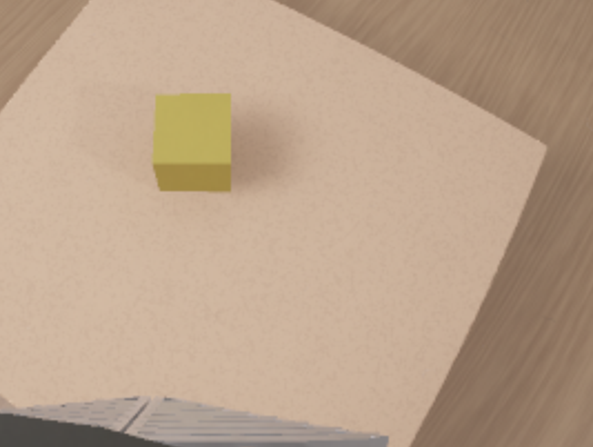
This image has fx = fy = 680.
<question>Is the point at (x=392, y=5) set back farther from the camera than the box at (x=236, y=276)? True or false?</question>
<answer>True</answer>
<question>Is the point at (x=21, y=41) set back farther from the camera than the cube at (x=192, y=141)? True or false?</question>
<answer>True</answer>
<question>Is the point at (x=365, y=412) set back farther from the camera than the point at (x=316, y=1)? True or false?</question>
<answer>False</answer>
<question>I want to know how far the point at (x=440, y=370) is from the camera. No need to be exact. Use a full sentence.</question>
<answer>The estimated depth of the point at (x=440, y=370) from the camera is 10 inches.</answer>
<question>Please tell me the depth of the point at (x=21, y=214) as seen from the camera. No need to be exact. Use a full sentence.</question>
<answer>The range from the camera to the point at (x=21, y=214) is 10 inches.</answer>
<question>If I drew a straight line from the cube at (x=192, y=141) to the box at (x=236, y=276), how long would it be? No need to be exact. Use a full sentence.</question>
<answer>The 3D distance between the cube at (x=192, y=141) and the box at (x=236, y=276) comes to 2 inches.</answer>
